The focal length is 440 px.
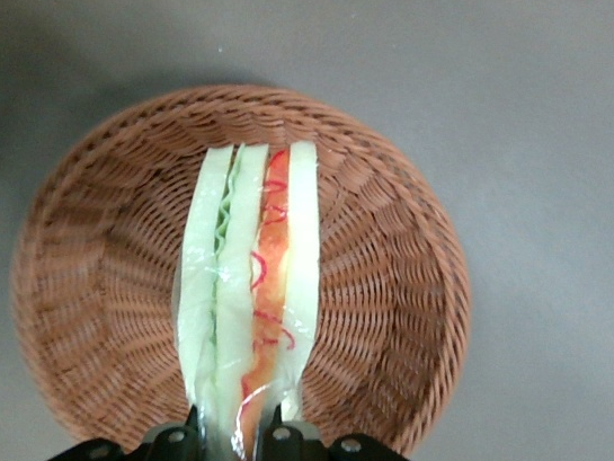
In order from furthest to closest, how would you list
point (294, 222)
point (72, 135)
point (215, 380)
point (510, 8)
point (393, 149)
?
point (72, 135)
point (510, 8)
point (393, 149)
point (294, 222)
point (215, 380)

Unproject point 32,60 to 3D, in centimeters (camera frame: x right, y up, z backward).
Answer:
(-18.9, 11.7, -29.4)

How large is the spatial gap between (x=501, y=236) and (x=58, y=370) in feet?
1.074

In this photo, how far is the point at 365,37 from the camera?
0.287 meters

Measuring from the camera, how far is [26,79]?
0.297 m

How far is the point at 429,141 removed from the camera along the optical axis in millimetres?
302

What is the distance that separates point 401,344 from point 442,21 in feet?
0.721

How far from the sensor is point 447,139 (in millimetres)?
301

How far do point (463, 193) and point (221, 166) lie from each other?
0.199 m

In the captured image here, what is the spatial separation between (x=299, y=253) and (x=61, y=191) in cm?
18.2

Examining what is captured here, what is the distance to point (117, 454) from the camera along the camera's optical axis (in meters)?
0.107

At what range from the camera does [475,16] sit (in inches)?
11.16

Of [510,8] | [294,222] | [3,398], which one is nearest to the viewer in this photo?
[294,222]

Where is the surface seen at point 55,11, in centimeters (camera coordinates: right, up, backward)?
(-16.8, 14.6, -28.7)

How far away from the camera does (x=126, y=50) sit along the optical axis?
0.957 ft

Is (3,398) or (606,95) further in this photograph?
(3,398)

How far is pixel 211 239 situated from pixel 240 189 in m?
0.022

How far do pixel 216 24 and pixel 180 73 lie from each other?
0.041 meters

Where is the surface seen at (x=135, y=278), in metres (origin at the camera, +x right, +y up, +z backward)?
(-0.125, -0.035, -0.316)

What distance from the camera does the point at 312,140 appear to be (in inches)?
10.38

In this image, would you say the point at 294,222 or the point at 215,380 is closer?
the point at 215,380

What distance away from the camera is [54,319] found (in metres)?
0.297

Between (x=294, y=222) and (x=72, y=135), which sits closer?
(x=294, y=222)
